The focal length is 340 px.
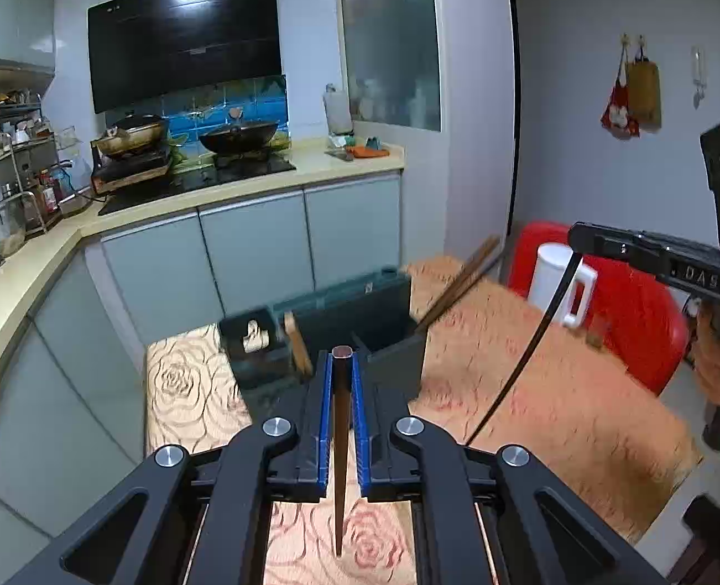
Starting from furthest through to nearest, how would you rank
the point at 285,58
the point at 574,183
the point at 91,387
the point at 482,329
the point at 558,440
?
the point at 574,183, the point at 285,58, the point at 91,387, the point at 482,329, the point at 558,440

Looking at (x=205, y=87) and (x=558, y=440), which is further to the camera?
(x=205, y=87)

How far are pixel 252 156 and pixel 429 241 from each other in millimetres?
790

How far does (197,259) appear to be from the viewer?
1068 mm

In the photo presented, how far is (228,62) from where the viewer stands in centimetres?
110.9

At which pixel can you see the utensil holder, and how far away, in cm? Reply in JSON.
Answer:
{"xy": [371, 320], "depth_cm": 37.6}

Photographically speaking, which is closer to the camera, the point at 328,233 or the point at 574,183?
the point at 328,233

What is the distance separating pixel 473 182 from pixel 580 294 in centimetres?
50.9

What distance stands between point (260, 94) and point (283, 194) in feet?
2.183

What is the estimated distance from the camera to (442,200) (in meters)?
1.069

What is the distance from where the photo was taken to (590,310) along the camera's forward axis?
0.801 m

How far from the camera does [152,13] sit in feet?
2.740

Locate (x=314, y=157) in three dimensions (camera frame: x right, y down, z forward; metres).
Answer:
(-0.181, -0.546, 1.303)

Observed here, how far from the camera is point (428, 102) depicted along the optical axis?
960 mm

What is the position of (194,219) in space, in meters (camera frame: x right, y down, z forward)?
(-0.535, -0.234, 0.997)

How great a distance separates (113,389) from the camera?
88.2 centimetres

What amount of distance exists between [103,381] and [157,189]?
0.703m

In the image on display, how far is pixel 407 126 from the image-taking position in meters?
1.121

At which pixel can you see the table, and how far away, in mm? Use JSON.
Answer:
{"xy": [530, 397], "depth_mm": 412}
